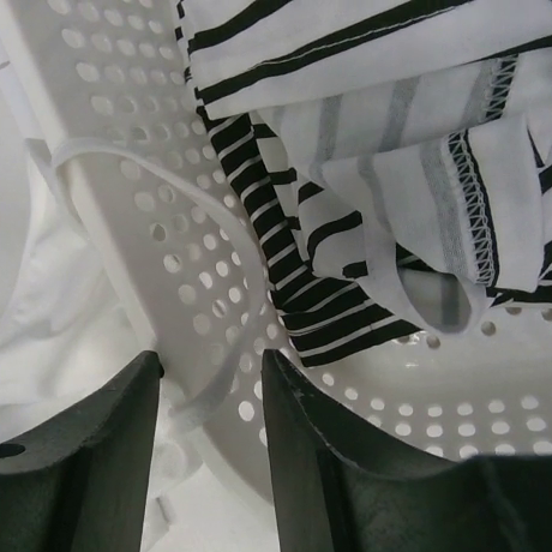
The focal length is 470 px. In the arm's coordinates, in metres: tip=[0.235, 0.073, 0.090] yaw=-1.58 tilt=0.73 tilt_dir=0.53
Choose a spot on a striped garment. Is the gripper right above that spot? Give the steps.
Striped garment: at (333, 321)
Where the gripper would land: (230, 338)
Offset right in the image ≈ 0.028 m
Offset up in the image ≈ -0.001 m
Image right, in the arm's axes = (cos(yaw), sin(yaw)) = (cos(-1.58), sin(-1.58)) = (-0.009, -1.000)
Image up, in the arm's axes = (-sin(yaw), cos(yaw)) = (1.000, -0.009)
Move = offset right * image right + offset up * image up = 0.028 * (-0.009, -1.000) + (-0.001) * (1.000, -0.009) = (-0.001, -0.028) m
New position = tip + move = (0.235, 0.073) + (-0.001, -0.028) = (0.234, 0.045) m
Distance to move = sqrt((-0.001)^2 + (-0.028)^2) = 0.028 m
Lined up (within 0.02 m)? 0.028 >= 0.02, so no
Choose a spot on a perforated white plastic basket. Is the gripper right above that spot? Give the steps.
Perforated white plastic basket: at (516, 387)
Where the gripper would land: (230, 338)
Offset right in the image ≈ 0.097 m
Offset up in the image ≈ -0.022 m
Image right, in the arm's axes = (cos(yaw), sin(yaw)) = (cos(-1.58), sin(-1.58)) = (-0.009, -1.000)
Image up, in the arm's axes = (-sin(yaw), cos(yaw)) = (1.000, -0.009)
Move = offset right * image right + offset up * image up = 0.097 * (-0.009, -1.000) + (-0.022) * (1.000, -0.009) = (-0.023, -0.097) m
New position = tip + move = (0.235, 0.073) + (-0.023, -0.097) = (0.212, -0.024) m
Distance to move = sqrt((-0.023)^2 + (-0.097)^2) = 0.100 m
Lined up (within 0.02 m)? 0.100 >= 0.02, so no
